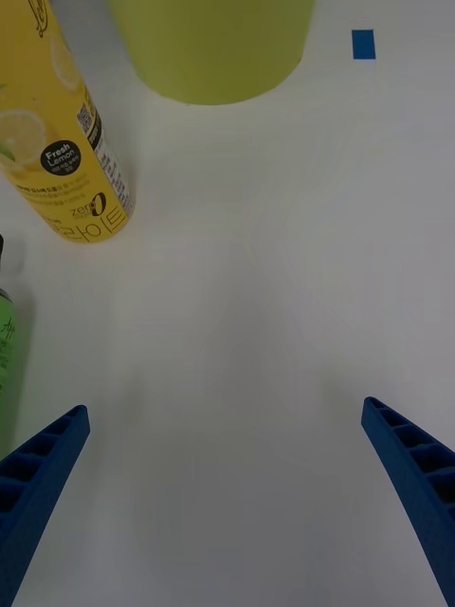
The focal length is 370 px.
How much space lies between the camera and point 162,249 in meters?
0.259

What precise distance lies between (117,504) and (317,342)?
0.482ft

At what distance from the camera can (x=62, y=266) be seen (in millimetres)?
258

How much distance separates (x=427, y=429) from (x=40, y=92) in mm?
258

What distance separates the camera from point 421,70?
1.015 feet

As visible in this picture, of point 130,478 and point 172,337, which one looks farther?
point 172,337

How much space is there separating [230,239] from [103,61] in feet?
0.726

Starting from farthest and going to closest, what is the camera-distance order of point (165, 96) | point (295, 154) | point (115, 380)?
point (165, 96) → point (295, 154) → point (115, 380)

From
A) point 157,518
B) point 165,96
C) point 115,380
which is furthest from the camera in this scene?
point 165,96

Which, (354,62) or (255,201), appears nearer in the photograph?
(255,201)

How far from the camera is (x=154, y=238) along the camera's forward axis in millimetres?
262

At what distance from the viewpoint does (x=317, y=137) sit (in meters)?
0.289

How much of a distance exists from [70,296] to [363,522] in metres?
0.221

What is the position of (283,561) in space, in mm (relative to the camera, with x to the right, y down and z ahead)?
(30, 132, 189)

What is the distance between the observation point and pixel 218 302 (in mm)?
243

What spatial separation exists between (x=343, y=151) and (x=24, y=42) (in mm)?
219

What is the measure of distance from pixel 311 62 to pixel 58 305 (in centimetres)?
29.0

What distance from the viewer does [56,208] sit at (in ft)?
0.721

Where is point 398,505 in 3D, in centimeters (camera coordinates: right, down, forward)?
(9.2, 10.7, 19.6)

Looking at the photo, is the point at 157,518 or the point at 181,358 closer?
the point at 157,518

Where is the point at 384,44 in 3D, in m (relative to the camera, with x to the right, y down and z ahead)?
(0.139, -0.228, 0.323)

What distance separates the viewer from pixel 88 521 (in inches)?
7.88

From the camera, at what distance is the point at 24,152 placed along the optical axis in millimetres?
179
